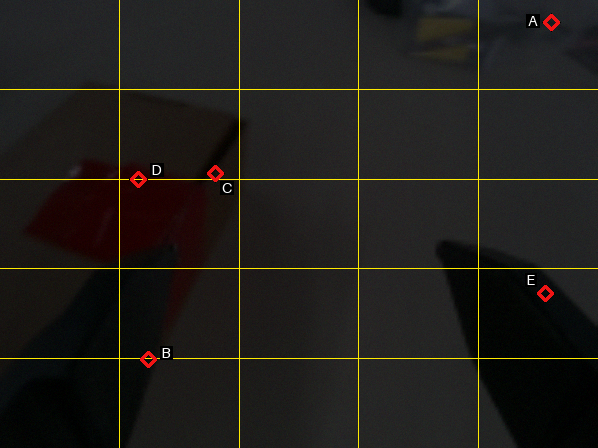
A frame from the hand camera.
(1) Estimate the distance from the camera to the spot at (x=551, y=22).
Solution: 14.2 inches
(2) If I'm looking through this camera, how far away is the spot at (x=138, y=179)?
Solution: 6.1 inches
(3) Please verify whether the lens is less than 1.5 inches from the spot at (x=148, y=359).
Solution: nope
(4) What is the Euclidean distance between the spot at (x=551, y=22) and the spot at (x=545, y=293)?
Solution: 16.5 inches
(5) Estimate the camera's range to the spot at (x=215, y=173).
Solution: 6.8 inches
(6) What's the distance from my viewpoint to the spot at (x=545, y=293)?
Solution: 2.6 inches
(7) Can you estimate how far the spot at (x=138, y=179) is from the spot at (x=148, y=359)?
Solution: 3.8 inches
